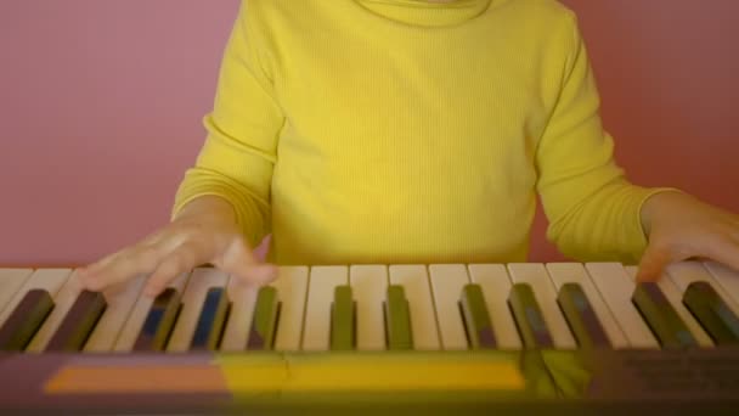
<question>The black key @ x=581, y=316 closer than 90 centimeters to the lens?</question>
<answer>Yes.</answer>
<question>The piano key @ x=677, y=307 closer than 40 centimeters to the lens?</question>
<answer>No.</answer>
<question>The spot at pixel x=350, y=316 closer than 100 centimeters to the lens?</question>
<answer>Yes.</answer>
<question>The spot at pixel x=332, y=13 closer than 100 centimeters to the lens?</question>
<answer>Yes.</answer>
